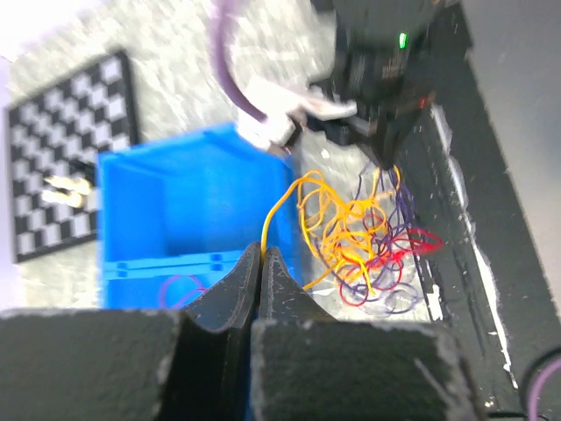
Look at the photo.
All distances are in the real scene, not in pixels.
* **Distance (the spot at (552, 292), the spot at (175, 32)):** 24.8 inches.
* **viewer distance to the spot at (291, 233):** 15.9 inches.
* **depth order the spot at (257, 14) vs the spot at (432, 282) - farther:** The spot at (257, 14).
